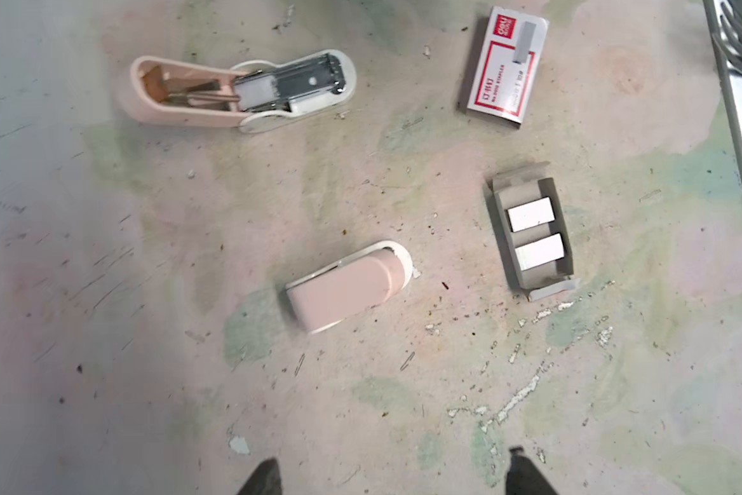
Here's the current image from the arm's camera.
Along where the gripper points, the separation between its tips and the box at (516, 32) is 18 centimetres.
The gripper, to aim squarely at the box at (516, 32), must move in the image up.
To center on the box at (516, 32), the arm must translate right.
